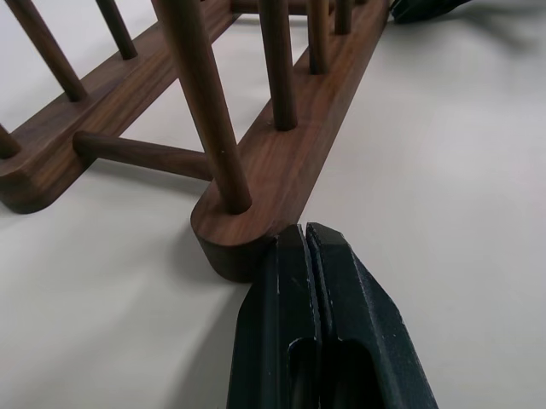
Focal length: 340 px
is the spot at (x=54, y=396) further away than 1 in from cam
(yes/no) yes
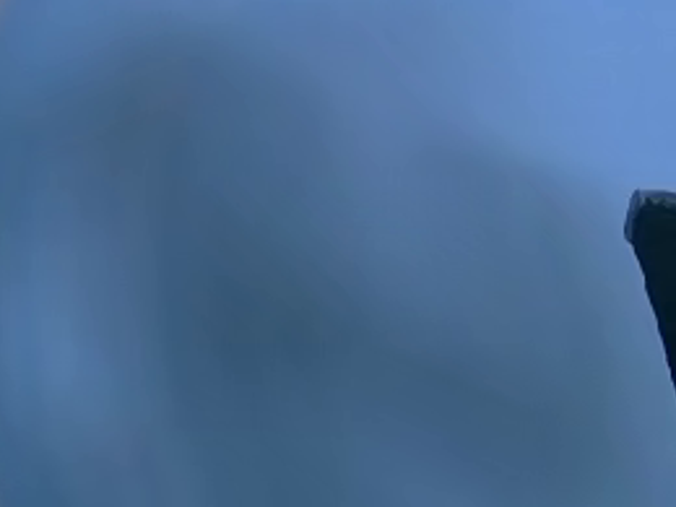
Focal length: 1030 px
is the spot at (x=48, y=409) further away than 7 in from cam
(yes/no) no
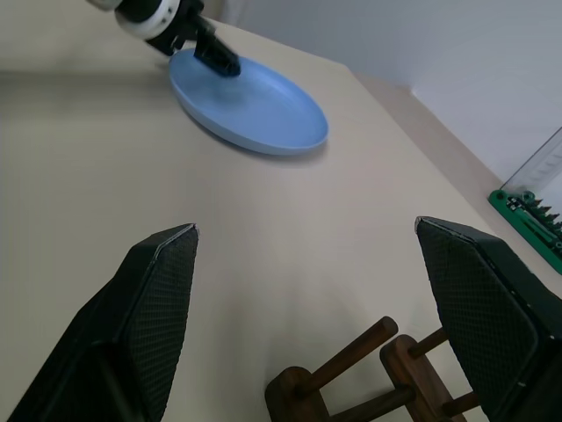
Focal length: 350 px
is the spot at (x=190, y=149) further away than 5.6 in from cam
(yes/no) yes
